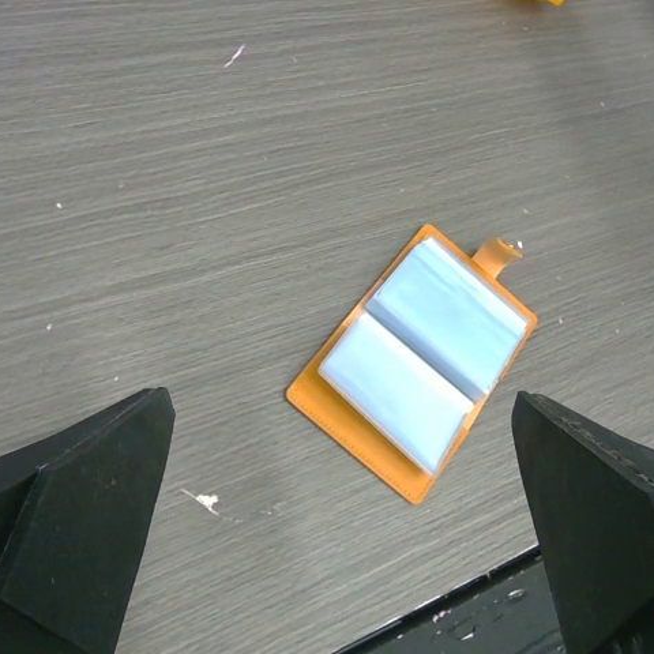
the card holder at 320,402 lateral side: left
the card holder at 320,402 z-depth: 0.348 meters
